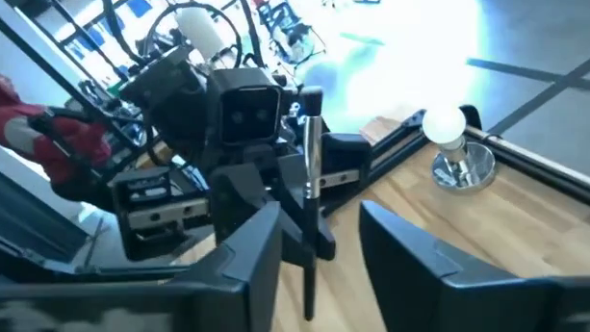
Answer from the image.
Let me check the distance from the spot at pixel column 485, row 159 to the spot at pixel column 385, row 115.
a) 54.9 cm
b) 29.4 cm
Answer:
b
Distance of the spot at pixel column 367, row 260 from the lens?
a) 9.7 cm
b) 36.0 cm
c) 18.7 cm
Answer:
a
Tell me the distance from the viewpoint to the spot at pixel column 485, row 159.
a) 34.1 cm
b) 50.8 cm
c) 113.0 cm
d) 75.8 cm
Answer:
b
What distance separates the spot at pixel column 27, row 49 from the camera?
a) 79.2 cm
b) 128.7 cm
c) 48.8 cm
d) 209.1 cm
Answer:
b
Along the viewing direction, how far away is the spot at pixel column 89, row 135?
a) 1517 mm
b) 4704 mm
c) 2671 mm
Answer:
a
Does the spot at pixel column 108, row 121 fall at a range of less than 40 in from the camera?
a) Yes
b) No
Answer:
b
